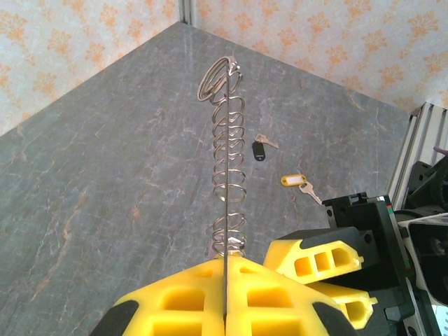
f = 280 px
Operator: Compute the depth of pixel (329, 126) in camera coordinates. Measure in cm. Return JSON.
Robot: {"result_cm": 61.5}
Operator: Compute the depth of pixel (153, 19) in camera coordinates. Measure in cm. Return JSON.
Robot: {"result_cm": 78.9}
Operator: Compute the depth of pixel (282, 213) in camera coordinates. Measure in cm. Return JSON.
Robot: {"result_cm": 48.6}
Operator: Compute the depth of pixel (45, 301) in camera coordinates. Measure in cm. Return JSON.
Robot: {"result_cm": 38.7}
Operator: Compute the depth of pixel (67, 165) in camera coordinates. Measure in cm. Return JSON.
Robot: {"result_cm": 52.3}
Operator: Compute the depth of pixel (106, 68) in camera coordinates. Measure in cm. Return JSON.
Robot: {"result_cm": 70.0}
